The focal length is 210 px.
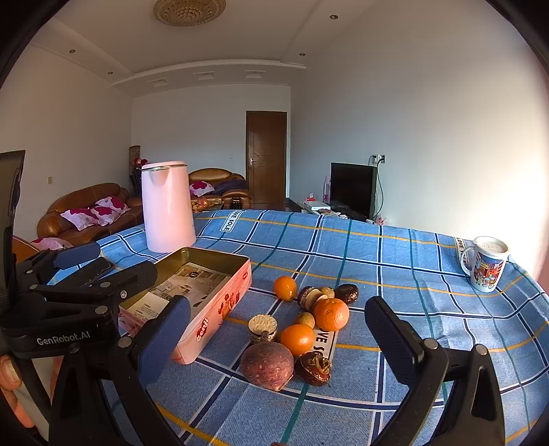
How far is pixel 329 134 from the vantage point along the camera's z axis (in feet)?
8.17

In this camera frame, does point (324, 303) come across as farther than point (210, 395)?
Yes

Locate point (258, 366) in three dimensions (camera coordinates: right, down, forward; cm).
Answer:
(-1.6, 11.3, 15.7)

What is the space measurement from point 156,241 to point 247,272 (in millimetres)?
281

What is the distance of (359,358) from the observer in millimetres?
199

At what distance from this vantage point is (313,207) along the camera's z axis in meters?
2.31

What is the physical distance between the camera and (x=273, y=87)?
3.79 m

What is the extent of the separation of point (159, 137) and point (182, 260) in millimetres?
4509

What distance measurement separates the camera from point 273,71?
10.193 ft

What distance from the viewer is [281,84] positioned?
373.6cm

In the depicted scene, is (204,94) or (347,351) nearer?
(347,351)

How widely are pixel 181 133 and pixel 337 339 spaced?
4.65 m

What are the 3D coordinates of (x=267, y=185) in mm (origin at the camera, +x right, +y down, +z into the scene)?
(-218, -1141, 4615)

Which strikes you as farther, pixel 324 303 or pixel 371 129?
pixel 371 129

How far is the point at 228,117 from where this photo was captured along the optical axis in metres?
3.85

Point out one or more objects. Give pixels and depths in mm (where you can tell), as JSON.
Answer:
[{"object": "dark wrinkled fruit", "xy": [313, 369], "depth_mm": 164}, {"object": "large purple-brown fruit", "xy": [267, 365], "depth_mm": 157}, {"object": "tin", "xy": [220, 309], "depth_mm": 252}, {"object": "printed mug", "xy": [487, 264]}]

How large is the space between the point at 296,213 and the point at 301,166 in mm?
3427

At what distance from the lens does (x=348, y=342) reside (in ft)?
0.74
